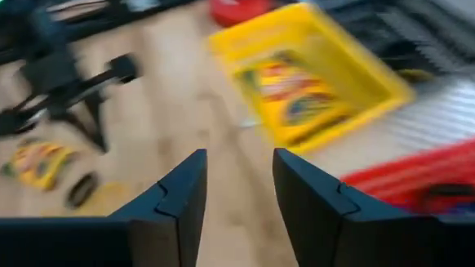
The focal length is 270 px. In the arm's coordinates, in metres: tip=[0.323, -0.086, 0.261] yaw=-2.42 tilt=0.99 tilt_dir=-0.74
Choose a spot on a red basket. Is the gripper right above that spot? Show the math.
Red basket: at (395, 181)
Spot straight below the gripper: (268, 262)
Offset right in the picture ≈ 0.109 m
Offset up in the picture ≈ 0.035 m
Picture right, in the arm's axes = (cos(yaw), sin(yaw)) = (cos(-2.42), sin(-2.42)) = (-0.751, -0.661)
Picture up, in the arm's axes = (-sin(yaw), cos(yaw)) = (0.661, -0.751)
Move = offset right × picture right + offset up × picture up = 0.109 × (-0.751, -0.661) + 0.035 × (0.661, -0.751) = (-0.059, -0.098) m
New position = tip + move = (0.323, -0.086) + (-0.059, -0.098) = (0.264, -0.184) m
Distance to move = √((-0.059)² + (-0.098)²) = 0.114 m
Lined up (within 0.02 m)? 0.114 ≥ 0.02, so no
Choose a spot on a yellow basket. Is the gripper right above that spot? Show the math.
Yellow basket: at (295, 29)
Spot straight below the gripper: (268, 262)
Offset right in the picture ≈ 0.058 m
Offset up in the picture ≈ 0.208 m
Picture right, in the arm's axes = (cos(yaw), sin(yaw)) = (cos(-2.42), sin(-2.42)) = (-0.751, -0.661)
Picture up, in the arm's axes = (-sin(yaw), cos(yaw)) = (0.661, -0.751)
Move = offset right × picture right + offset up × picture up = 0.058 × (-0.751, -0.661) + 0.208 × (0.661, -0.751) = (0.094, -0.195) m
New position = tip + move = (0.323, -0.086) + (0.094, -0.195) = (0.417, -0.281) m
Distance to move = √(0.094² + (-0.195)²) = 0.216 m
Lined up (within 0.02 m)? 0.216 ≥ 0.02, so no
